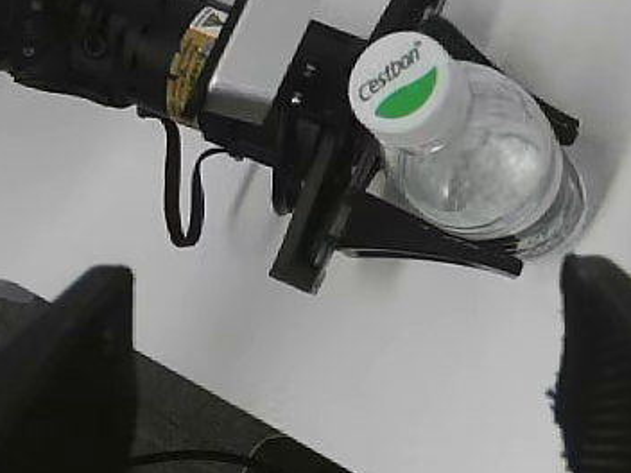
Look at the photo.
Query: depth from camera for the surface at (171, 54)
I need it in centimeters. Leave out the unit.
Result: 36.2
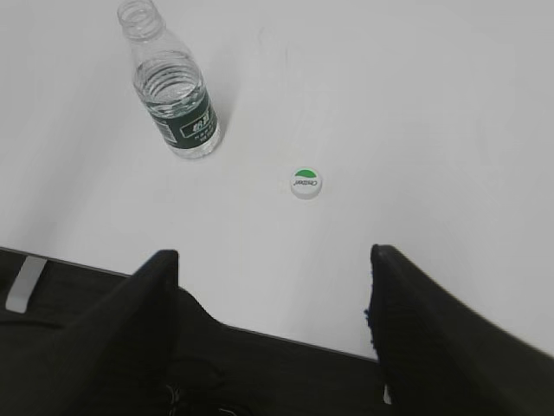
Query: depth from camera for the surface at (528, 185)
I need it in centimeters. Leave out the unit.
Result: 41.7
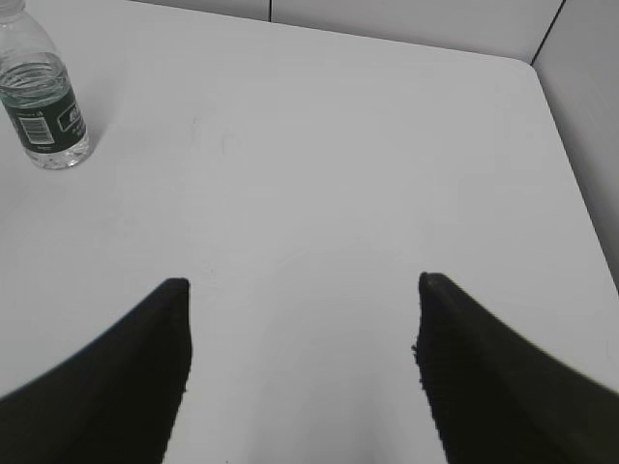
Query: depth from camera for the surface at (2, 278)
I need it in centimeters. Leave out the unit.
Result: 38.8
